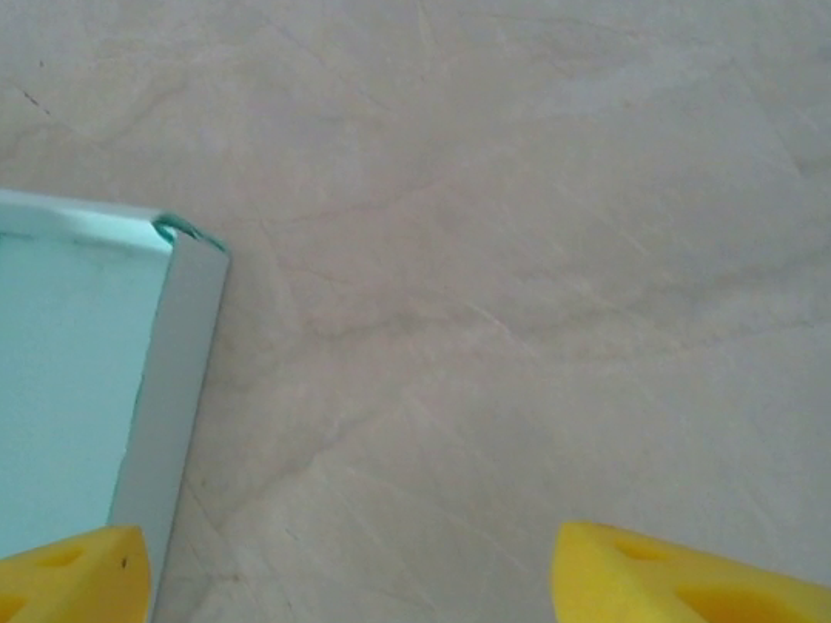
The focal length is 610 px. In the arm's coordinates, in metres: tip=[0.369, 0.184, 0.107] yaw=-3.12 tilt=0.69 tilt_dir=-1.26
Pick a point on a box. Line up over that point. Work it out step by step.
Box: at (31, 332)
Where the gripper would land: (418, 502)
Gap right in the image ≈ -0.142 m
Gap up in the image ≈ 0.060 m
Image right, in the arm's axes = (cos(yaw), sin(yaw)) = (cos(-3.12), sin(-3.12)) = (-1.000, -0.022)
Image up, in the arm's axes = (-sin(yaw), cos(yaw)) = (0.022, -1.000)
Move = gap right × image right + gap up × image up = -0.142 × (-1.000, -0.022) + 0.060 × (0.022, -1.000) = (0.143, -0.057) m
New position = tip + move = (0.369, 0.184) + (0.143, -0.057) = (0.512, 0.127) m
Length of the move = √(0.143² + (-0.057)²) = 0.154 m
Lined up to begin with (within 0.02 m)? 0.154 ≥ 0.02, so no
